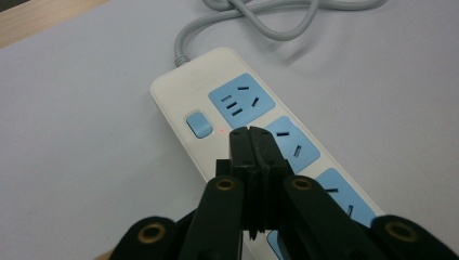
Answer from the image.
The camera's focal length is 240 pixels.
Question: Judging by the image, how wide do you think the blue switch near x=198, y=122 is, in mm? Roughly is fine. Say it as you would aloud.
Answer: Eleven millimetres.

